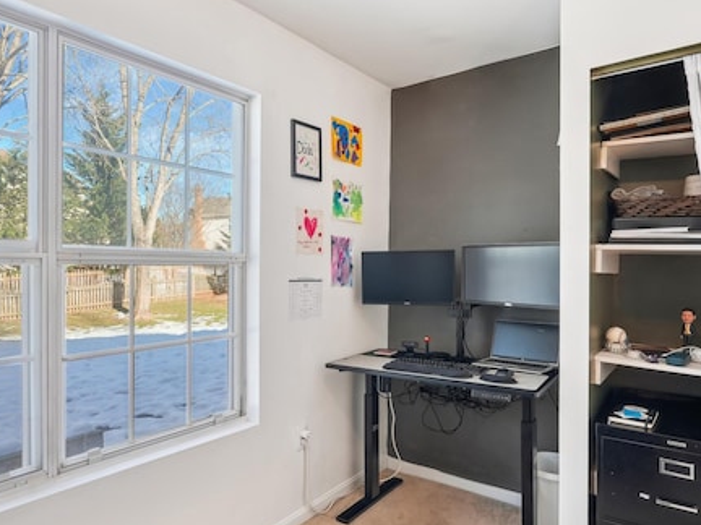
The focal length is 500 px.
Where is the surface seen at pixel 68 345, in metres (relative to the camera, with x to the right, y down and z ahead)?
(-1.05, 0.31, 1.73)

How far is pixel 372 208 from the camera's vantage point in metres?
3.40

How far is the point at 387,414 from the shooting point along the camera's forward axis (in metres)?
3.48

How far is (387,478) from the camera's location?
131 inches

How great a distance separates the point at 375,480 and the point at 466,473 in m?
0.63

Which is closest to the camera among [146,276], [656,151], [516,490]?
[146,276]

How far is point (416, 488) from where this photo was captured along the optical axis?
126 inches

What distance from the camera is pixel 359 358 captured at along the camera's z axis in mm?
3042

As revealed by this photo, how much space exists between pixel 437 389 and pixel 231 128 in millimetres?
2040

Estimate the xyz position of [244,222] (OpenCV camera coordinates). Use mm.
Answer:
(-536, -194, 2452)

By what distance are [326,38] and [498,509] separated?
2859mm

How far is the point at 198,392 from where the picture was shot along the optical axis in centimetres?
224

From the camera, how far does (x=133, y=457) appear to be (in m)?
1.89

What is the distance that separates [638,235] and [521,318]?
0.96 metres

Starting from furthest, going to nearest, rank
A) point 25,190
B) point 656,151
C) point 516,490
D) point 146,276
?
point 516,490, point 656,151, point 146,276, point 25,190

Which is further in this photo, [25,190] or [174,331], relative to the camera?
[174,331]

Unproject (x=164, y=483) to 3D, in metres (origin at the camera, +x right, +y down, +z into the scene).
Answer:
(-0.77, 0.92, 1.94)

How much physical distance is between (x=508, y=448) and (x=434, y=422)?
471 millimetres

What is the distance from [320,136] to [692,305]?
2.00 meters

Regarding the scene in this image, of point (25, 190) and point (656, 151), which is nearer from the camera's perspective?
point (25, 190)

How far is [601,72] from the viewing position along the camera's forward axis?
226 centimetres

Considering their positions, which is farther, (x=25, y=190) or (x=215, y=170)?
(x=215, y=170)

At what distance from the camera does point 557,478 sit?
8.55 ft
